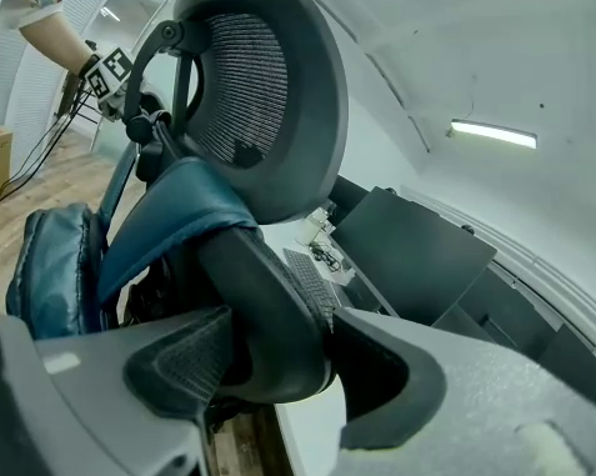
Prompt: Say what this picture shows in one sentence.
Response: A gripper's jaws are around part of a dark office chair with a mesh section and a shiny teal item hanging on it, beside a white desk with a monitor and keyboard, while a gloved hand reaches in at the upper left.

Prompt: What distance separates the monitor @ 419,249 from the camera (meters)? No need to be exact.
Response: 0.5

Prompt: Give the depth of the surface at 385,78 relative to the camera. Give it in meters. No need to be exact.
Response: 2.3

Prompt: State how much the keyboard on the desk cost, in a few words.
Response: Can't tell from the photo.

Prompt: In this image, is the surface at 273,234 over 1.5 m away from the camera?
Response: no

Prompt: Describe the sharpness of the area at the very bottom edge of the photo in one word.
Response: Blurry

